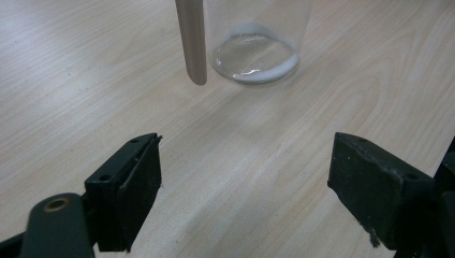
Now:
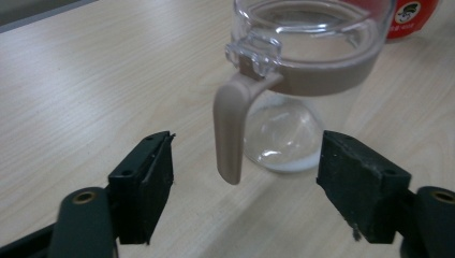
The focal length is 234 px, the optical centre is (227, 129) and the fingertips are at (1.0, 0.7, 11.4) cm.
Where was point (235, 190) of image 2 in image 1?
[206, 99]
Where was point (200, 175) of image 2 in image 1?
[175, 88]
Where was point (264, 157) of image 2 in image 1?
[235, 73]
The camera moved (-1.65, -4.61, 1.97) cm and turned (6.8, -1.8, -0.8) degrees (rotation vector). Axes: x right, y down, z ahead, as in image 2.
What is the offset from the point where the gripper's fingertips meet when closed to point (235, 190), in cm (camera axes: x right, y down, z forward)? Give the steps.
Match in image 1: (206, 99)
Lens distortion: small
Without the rotation = (206, 99) rotated by (-6.8, 1.8, 0.8) degrees = (214, 127)
Disparity in y = 127 - 190 = -63 px
Pixels from centre = 127 - 129 = -2 px
Depth = (focal length · move down - pixels from centre · move ahead) / disparity = (234 · (-4.61) - (-2) · 1.97) / (-63) = (-1078.74 - (-3.94)) / (-63) = -1074.8 / (-63) = 17.1 cm
Right of the camera = (x - centre x) · depth / focal length = (235 - 227) · 17.1 / 234 = 0.6 cm
Down from the camera = (y - centre y) · depth / focal length = (190 - 129) · 17.1 / 234 = 4.5 cm
Offset = (right, down, depth) - fingertips = (0.6, 4.5, 17.1) - (1.0, 0.7, 11.4) = (-0.4, 3.8, 5.7) cm
Would closing now pinch that exact spot? no
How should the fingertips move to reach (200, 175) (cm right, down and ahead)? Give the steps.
Match in image 1: (175, 88)
Lens distortion: small
Without the rotation = (175, 88) rotated by (-6.8, 1.8, 0.8) degrees = (184, 116)
Disparity in y = 116 - 175 = -59 px
Pixels from centre = 116 - 129 = -13 px
Depth = (focal length · move down - pixels from centre · move ahead) / disparity = (234 · (-4.61) - (-13) · 1.97) / (-59) = (-1078.74 - (-25.61)) / (-59) = -1053.13 / (-59) = 17.8 cm
Right of the camera = (x - centre x) · depth / focal length = (200 - 227) · 17.8 / 234 = -2.1 cm
Down from the camera = (y - centre y) · depth / focal length = (175 - 129) · 17.8 / 234 = 3.5 cm
Offset = (right, down, depth) - fingertips = (-2.1, 3.5, 17.8) - (1.0, 0.7, 11.4) = (-3.1, 2.8, 6.4) cm
Would closing now pinch that exact spot? no
